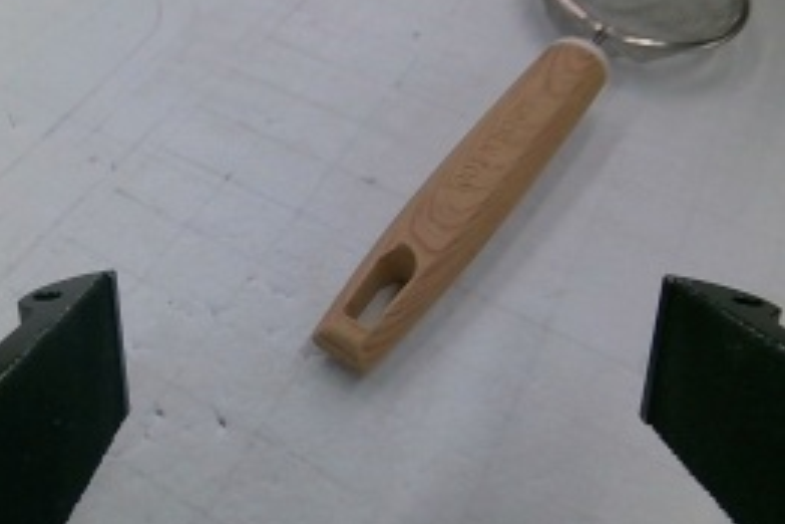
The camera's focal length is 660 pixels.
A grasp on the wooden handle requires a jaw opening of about 2.1 cm.
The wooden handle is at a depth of 16.0 cm.
